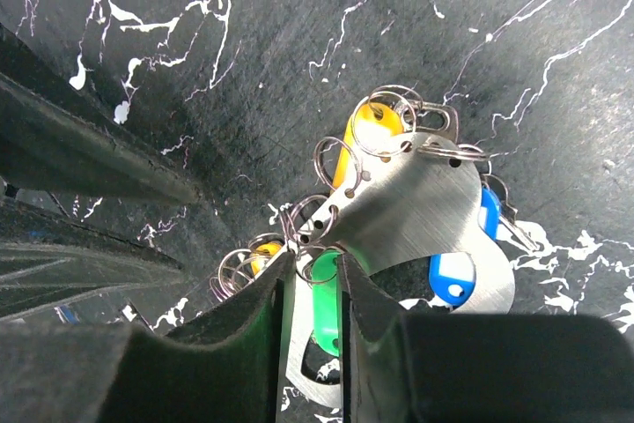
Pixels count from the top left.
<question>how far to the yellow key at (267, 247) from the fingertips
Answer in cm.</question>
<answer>4.0 centimeters from the fingertips.</answer>
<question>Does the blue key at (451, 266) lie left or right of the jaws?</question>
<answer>That's right.</answer>
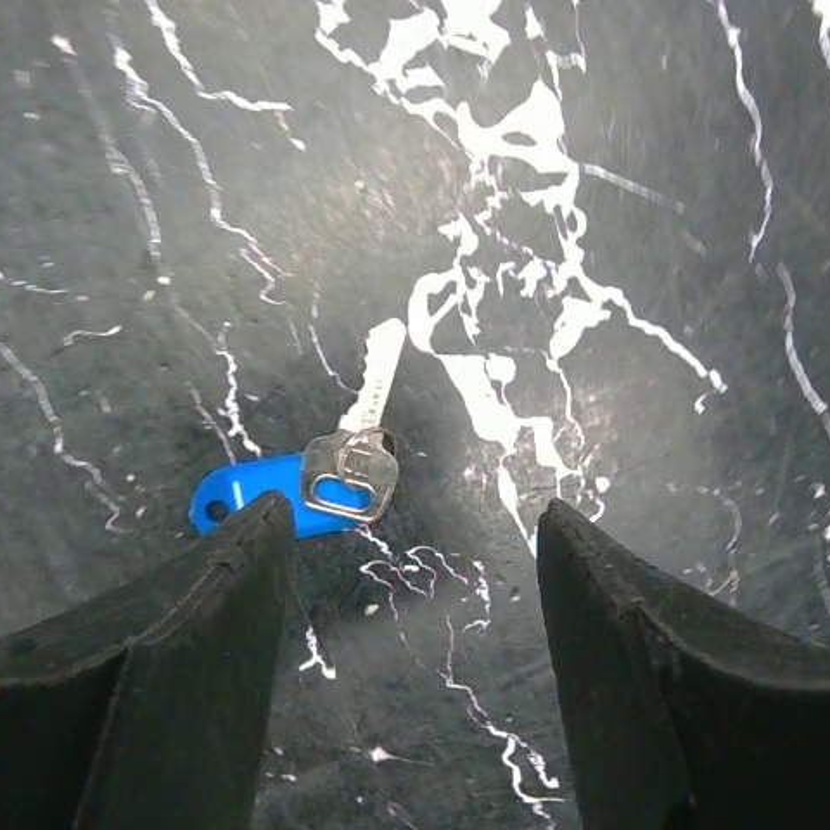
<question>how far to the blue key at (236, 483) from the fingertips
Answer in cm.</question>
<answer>6.3 centimeters from the fingertips.</answer>
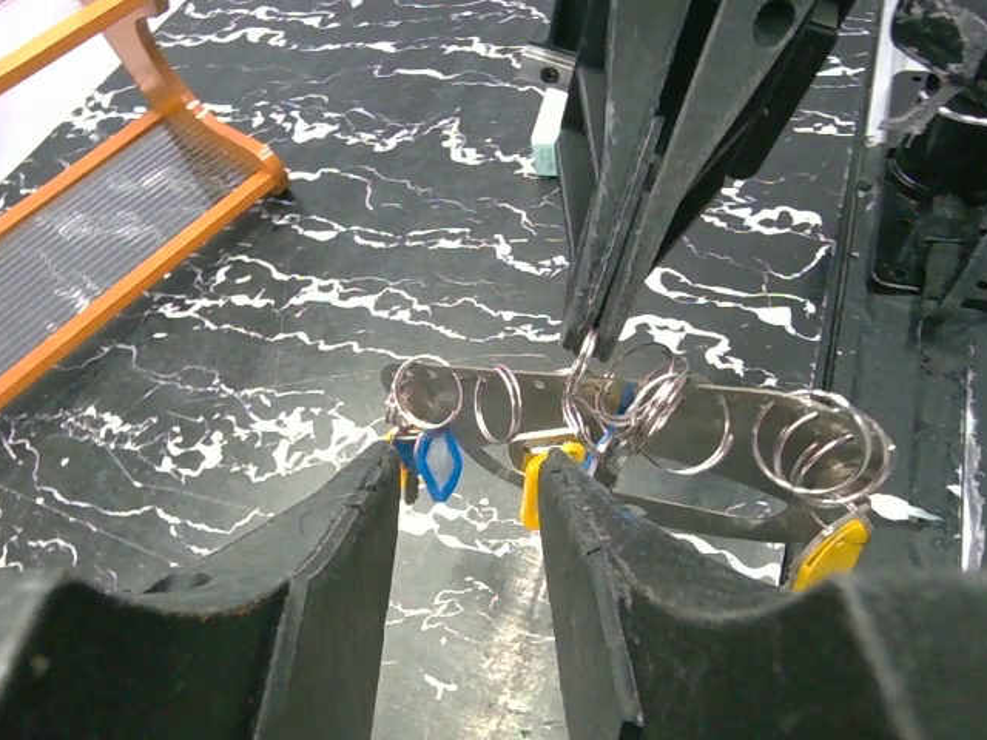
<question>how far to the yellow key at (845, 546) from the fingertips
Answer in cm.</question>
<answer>10.7 centimeters from the fingertips.</answer>
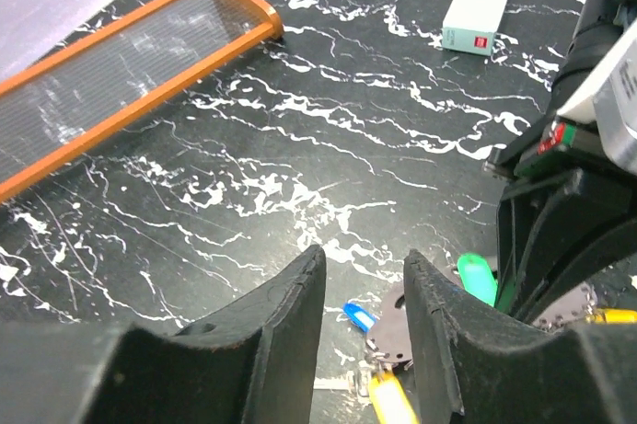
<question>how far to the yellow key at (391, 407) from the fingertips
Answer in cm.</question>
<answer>15.6 centimeters from the fingertips.</answer>
